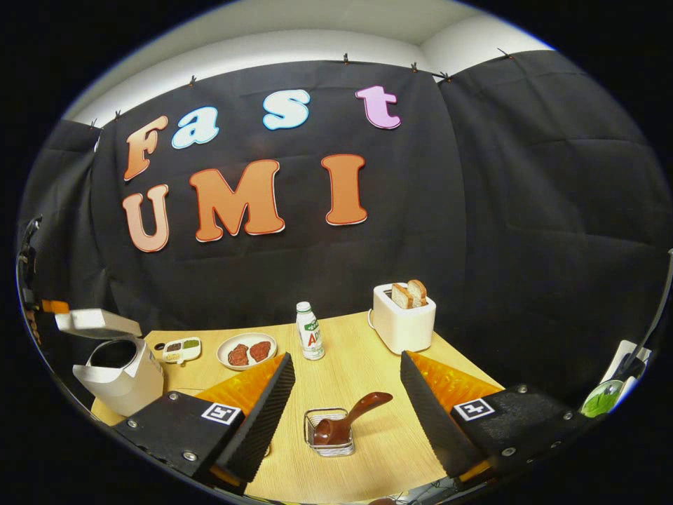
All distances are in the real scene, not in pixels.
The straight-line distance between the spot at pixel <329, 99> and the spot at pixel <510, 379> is 155.6 cm.
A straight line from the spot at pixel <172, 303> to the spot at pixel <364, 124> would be 122.9 cm long.
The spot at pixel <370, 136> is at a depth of 80.9 cm.
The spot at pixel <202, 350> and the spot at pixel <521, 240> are 124.1 cm apart.
